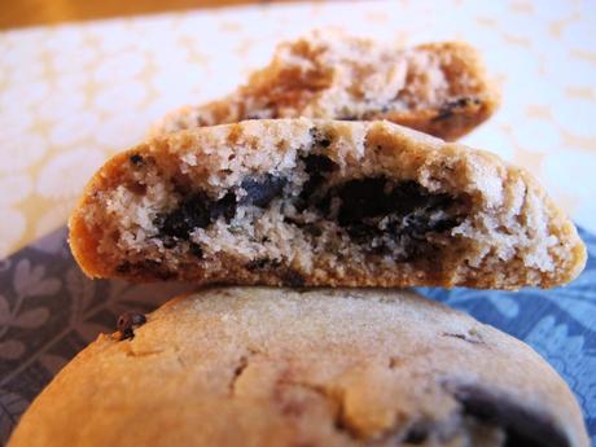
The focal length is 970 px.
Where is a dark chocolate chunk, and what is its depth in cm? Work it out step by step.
Location: (196, 214)
Endpoints: (160, 228), (235, 200)
Apparent span = sqrt((235 - 160)^2 + (228 - 200)^2) = 80 px
Actual span: about 1.1 cm
Distance = focal length * actual span / apparent span = 970 * 1.1 / 80 = 13.3 cm
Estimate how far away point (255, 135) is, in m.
0.125
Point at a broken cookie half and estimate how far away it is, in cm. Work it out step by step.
Location: (319, 213)
Endpoints: (78, 205), (572, 224)
Apparent span = sqrt((572 - 78)^2 + (224 - 205)^2) = 494 px
Actual span: about 6.6 cm
Distance = focal length * actual span / apparent span = 970 * 6.6 / 494 = 13.0 cm
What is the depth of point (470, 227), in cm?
12.9
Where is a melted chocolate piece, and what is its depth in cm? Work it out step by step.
Location: (389, 202)
Endpoints: (320, 204), (458, 219)
Apparent span = sqrt((458 - 320)^2 + (219 - 204)^2) = 139 px
Actual span: about 1.9 cm
Distance = focal length * actual span / apparent span = 970 * 1.9 / 139 = 13.3 cm
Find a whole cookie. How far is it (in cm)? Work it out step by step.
Location: (305, 377)
Endpoints: (29, 408), (557, 377)
Apparent span = sqrt((557 - 29)^2 + (408 - 377)^2) = 529 px
Actual span: about 6.2 cm
Distance = focal length * actual span / apparent span = 970 * 6.2 / 529 = 11.4 cm
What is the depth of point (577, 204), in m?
0.171
